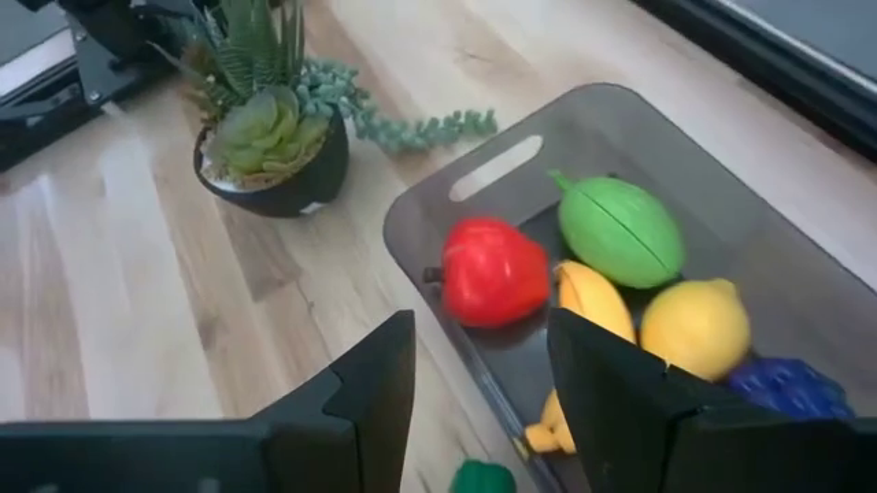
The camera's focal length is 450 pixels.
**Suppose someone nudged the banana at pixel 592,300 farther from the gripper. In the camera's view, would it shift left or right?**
Right

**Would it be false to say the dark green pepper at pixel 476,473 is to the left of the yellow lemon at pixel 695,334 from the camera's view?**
No

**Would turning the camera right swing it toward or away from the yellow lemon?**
Toward

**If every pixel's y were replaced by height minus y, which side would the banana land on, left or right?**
Right

